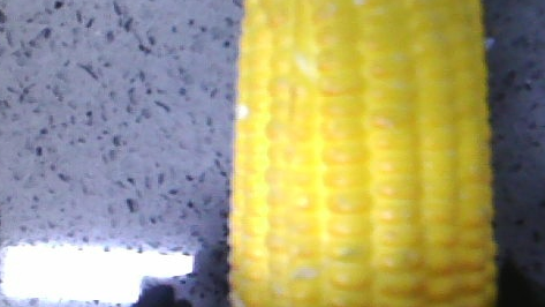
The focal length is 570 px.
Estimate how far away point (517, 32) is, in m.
0.134
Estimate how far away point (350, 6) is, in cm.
9.2
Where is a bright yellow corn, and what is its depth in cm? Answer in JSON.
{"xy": [362, 277], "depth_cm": 9.0}
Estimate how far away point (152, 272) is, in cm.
13.6
